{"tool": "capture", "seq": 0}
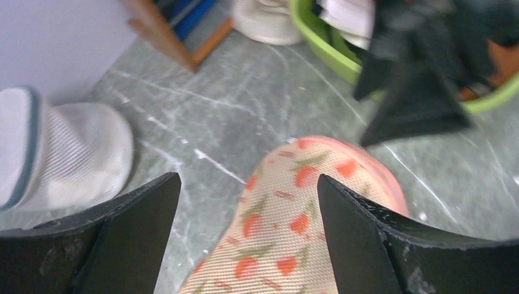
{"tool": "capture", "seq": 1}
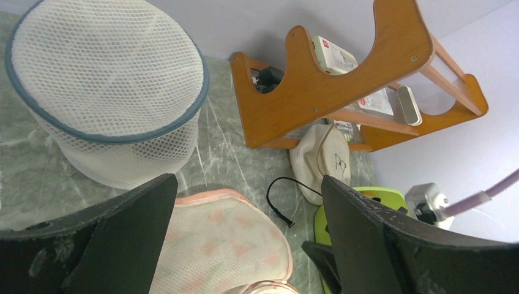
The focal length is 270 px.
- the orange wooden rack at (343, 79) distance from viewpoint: 34 cm
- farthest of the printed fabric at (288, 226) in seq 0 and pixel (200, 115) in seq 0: pixel (200, 115) in seq 0
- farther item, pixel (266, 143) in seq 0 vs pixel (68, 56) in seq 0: pixel (68, 56) in seq 0
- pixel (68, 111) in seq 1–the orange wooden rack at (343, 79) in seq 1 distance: 30 cm
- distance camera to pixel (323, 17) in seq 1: 50 cm
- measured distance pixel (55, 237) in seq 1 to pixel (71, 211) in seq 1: 27 cm
